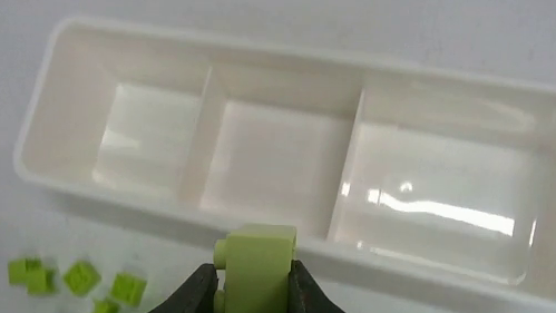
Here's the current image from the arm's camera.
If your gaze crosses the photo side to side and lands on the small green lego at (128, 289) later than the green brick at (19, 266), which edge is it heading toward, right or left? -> right
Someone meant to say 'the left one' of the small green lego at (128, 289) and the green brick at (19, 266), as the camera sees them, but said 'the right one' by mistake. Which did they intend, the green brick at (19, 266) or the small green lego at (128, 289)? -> the green brick
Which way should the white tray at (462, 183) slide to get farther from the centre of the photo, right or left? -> right
